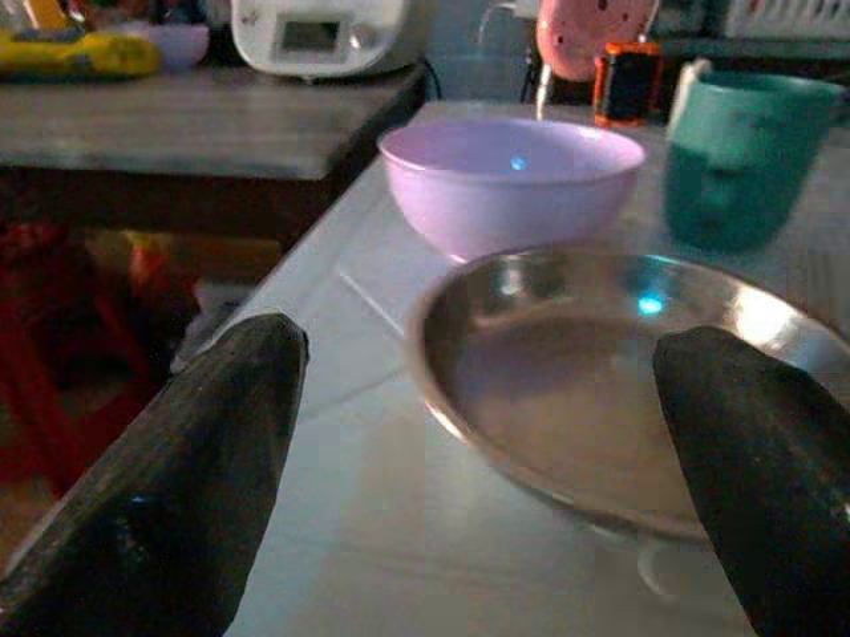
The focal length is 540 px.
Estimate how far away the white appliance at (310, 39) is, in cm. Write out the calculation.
Actual size ≈ 30.5 cm
Opposite edges: (234, 39), (426, 39)
Apparent size = 426 − 234 = 192 px
Distance = focal length × actual size / apparent size = 540 × 30.5 / 192 = 85.8 cm
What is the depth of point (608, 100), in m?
0.63
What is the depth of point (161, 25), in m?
1.01
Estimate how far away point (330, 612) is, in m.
0.14
